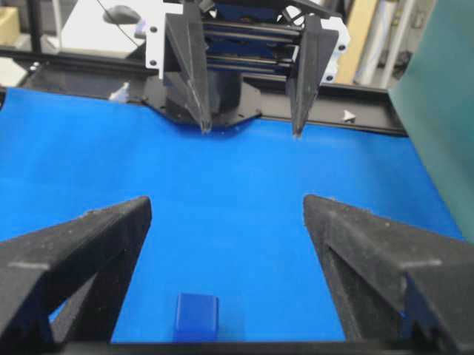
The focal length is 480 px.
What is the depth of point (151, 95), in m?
0.790
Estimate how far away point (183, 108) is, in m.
0.769
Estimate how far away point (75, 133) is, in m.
0.689
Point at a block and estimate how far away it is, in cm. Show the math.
Pixel: (196, 315)
Endpoints: (175, 317), (218, 317)
Size in the image = 218 − 175 = 43 px
Real size ≈ 3.7 cm
Distance from the camera = focal length × real size / size in the image = 480 × 3.7 / 43 = 41.3 cm
